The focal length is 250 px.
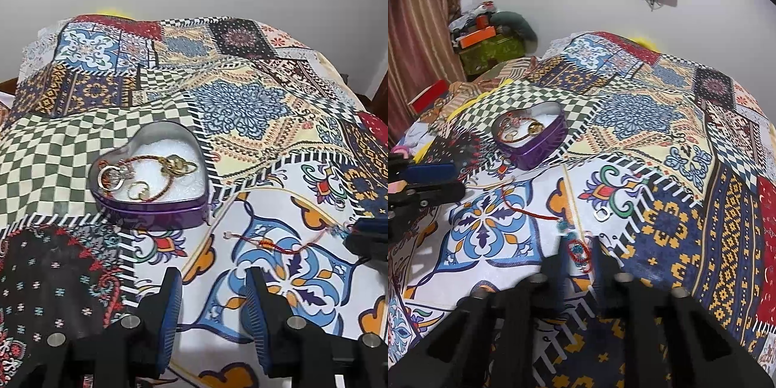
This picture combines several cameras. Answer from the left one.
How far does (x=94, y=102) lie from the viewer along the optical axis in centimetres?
35.1

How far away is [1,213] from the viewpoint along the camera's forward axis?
0.194 m

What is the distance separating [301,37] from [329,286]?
170.4 centimetres

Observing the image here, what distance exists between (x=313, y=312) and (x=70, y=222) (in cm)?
19.5

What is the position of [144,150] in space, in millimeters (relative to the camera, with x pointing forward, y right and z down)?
(223, -45, -40)

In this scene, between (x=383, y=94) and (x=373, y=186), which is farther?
(x=383, y=94)

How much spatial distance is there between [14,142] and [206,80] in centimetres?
26.6

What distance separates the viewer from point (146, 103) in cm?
33.9

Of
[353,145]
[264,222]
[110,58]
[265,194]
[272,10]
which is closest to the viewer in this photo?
[264,222]

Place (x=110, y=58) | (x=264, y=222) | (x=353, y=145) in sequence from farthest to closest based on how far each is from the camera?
(x=110, y=58) → (x=353, y=145) → (x=264, y=222)

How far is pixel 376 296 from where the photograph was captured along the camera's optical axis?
11.8cm

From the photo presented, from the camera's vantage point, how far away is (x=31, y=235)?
0.179 metres

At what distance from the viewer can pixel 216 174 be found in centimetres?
23.4

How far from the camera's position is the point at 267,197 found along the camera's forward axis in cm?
18.5

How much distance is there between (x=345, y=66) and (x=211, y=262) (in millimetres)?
2059

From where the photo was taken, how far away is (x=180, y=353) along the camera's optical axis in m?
0.120

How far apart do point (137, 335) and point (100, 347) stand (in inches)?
0.52

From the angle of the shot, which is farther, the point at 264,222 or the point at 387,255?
the point at 264,222

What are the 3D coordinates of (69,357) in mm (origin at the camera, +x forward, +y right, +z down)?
(61, -41, 51)

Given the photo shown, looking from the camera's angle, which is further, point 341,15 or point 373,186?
point 341,15

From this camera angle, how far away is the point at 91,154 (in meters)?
0.242

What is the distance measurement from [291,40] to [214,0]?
767mm

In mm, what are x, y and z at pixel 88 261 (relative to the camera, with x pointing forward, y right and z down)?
(177, -82, 50)
